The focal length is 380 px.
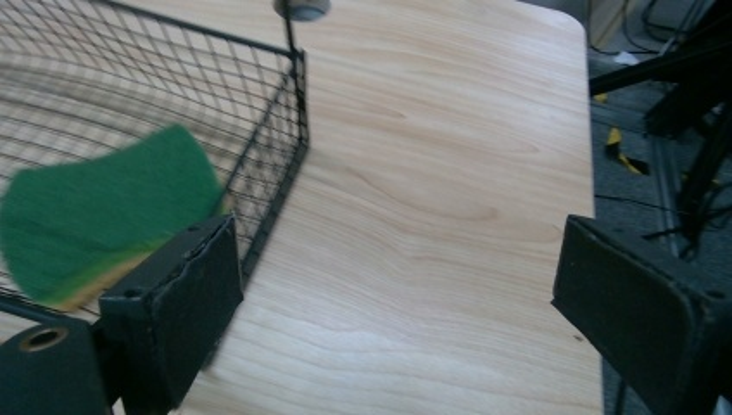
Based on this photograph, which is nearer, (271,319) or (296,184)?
(271,319)

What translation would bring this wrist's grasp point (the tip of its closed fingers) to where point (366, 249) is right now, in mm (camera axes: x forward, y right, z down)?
(102, -8, 18)

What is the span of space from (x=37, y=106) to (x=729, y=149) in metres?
1.25

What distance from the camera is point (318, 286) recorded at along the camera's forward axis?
20.1 centimetres

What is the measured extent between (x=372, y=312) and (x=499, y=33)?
26.6 cm

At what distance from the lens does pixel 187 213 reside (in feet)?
0.62

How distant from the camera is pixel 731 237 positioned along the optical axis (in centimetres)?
94.1

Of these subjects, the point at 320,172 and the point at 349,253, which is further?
the point at 320,172

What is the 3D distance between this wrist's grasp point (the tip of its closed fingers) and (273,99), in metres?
0.09

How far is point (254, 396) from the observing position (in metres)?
0.17

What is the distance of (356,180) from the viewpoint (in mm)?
237

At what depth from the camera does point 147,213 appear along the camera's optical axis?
0.19 m

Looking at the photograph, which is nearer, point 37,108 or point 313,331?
point 313,331

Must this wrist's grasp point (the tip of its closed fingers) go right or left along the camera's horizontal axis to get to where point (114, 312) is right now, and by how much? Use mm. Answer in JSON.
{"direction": "left", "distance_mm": 48}

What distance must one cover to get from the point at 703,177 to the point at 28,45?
4.062ft

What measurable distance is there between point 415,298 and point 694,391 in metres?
0.15

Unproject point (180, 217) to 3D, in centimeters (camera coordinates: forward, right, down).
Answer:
(18.7, -9.2, 0.5)

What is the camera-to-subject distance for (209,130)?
9.69 inches

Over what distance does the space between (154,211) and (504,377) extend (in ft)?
0.64

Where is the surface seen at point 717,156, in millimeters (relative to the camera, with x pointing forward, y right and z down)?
(882, 832, -119)

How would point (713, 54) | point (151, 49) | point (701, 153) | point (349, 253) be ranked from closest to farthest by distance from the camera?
point (349, 253)
point (151, 49)
point (713, 54)
point (701, 153)

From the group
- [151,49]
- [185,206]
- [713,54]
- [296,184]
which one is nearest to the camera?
[185,206]

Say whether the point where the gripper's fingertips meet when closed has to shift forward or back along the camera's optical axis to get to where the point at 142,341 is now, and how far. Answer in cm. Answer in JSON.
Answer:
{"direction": "back", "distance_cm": 5.3}

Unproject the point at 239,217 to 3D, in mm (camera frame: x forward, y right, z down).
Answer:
(217, -73, 6)

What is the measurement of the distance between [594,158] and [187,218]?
1098mm

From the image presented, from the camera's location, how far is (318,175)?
0.776ft

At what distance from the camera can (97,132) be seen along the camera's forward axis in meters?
0.24
